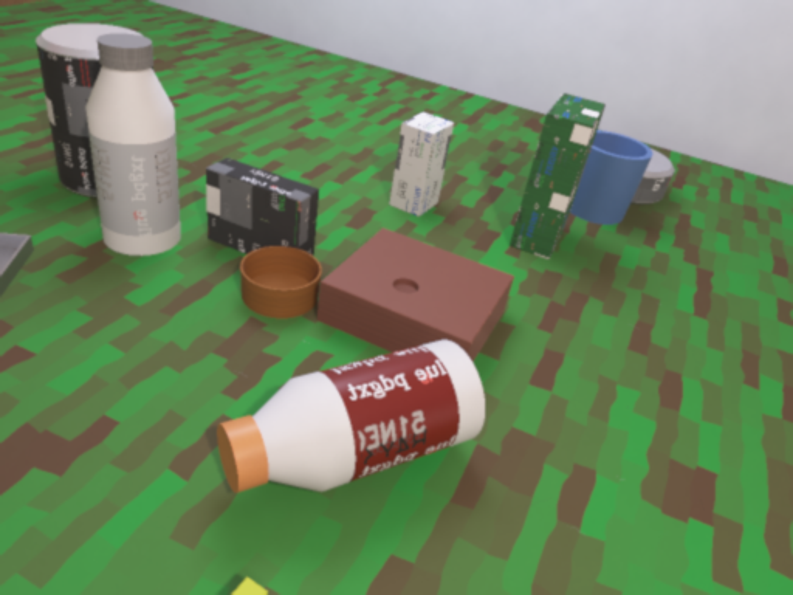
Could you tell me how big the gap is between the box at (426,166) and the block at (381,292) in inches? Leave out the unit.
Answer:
3.4
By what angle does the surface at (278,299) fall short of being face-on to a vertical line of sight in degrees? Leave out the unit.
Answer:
88
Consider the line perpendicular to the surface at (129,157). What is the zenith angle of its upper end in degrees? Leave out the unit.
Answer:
90
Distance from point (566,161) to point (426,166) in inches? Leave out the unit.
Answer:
4.3
